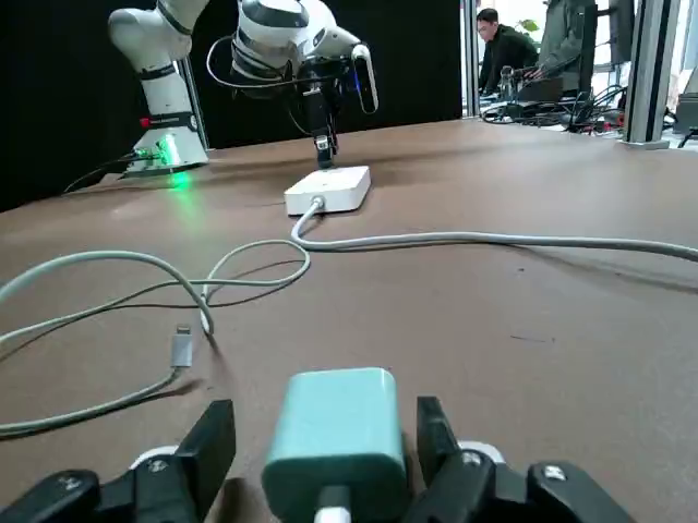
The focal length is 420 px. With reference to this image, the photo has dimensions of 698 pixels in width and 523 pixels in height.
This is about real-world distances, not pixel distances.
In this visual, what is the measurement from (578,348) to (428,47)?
5.719ft

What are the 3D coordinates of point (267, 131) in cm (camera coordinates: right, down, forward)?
(-35.5, -56.8, 181.1)

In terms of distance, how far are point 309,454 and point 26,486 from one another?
4.61 inches

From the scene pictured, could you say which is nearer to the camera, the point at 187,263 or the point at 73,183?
the point at 187,263

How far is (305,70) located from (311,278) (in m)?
0.488

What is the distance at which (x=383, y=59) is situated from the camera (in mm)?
1684

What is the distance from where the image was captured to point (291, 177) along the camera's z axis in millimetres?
803

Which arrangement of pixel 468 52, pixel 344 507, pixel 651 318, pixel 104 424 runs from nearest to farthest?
pixel 344 507 → pixel 104 424 → pixel 651 318 → pixel 468 52

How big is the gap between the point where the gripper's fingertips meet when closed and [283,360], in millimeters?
68

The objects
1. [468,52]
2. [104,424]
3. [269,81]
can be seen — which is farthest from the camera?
[468,52]

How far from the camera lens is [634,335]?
20.0 cm

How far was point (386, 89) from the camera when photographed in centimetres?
172.4

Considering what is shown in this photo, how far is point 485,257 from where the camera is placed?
1.025 feet

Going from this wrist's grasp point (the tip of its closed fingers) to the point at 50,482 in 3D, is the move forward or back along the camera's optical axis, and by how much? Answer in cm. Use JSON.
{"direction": "back", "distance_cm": 6.1}

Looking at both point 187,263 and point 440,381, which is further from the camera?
point 187,263

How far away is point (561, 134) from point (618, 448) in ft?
3.157

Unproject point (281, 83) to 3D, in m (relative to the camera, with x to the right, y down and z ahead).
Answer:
(-0.119, -0.313, 0.730)

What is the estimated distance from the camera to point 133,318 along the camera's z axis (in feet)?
0.936

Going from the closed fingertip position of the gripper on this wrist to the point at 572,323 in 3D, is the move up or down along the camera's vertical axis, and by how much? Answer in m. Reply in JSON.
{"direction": "up", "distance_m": 0.024}

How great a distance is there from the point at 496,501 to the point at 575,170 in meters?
0.570

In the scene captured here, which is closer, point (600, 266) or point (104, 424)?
point (104, 424)

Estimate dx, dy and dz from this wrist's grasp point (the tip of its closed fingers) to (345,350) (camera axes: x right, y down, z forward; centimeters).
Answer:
(0.6, -1.0, 6.3)

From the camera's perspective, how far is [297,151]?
50.21 inches

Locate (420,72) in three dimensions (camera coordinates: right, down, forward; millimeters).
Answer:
(284, -775, 1705)

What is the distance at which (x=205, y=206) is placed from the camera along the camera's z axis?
630 mm

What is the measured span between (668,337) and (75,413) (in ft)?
0.902

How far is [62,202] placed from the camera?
0.866 metres
